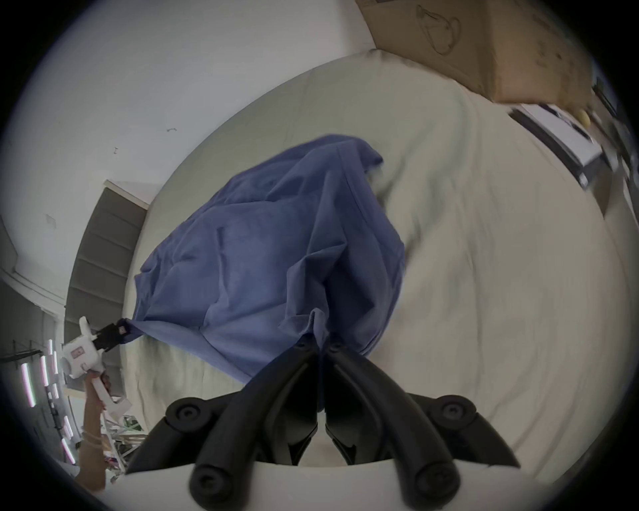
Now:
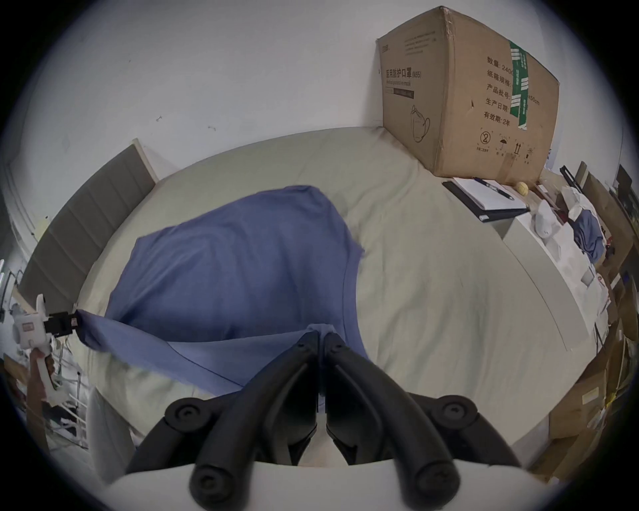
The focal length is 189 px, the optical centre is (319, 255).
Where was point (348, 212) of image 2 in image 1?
[390, 211]
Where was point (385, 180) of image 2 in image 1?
[429, 119]
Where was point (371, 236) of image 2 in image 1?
[453, 271]
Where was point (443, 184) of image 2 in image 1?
[512, 116]
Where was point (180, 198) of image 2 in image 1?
[162, 229]
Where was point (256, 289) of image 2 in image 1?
hidden
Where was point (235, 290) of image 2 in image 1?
hidden
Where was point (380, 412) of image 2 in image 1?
on the gripper
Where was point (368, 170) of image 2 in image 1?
[392, 107]
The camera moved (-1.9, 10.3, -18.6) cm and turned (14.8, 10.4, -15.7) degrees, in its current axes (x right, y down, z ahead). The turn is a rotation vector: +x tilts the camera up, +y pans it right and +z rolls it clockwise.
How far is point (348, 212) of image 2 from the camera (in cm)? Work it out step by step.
Same point in image 1: (390, 211)
Lens distortion: small
With the camera's turn undone = (390, 211) rotated by (-14.8, -10.4, 15.7) degrees = (355, 276)
Disparity in y = 276 - 212 = 64 px
Pixels from centre = 276 - 255 = 21 px
Depth = (focal length * move down - pixels from centre * move ahead) / disparity = (189 * 10.3 - 21 * (-18.6)) / 64 = (1946.7 - (-390.6)) / 64 = 2337.3 / 64 = 36.5 cm
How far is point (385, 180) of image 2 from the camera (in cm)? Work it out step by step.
Same point in image 1: (429, 119)
Lens distortion: too large to triangulate
Depth ≈ 43.0 cm
